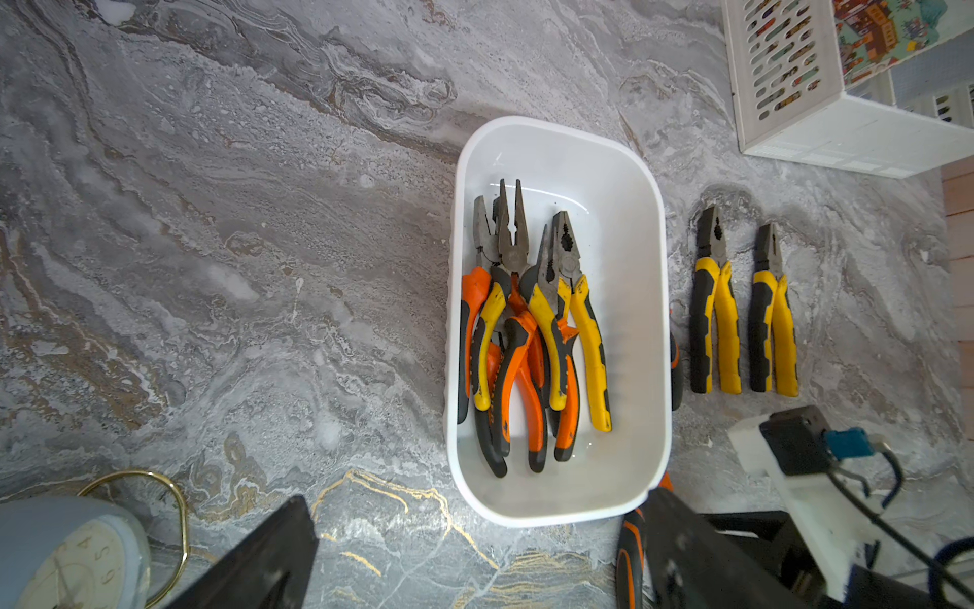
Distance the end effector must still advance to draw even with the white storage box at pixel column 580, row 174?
~9.0 inches
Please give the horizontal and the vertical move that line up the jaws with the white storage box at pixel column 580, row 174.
Right by 3.2 inches, up by 2.2 inches
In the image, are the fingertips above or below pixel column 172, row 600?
Above
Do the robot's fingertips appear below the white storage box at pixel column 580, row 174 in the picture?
Yes
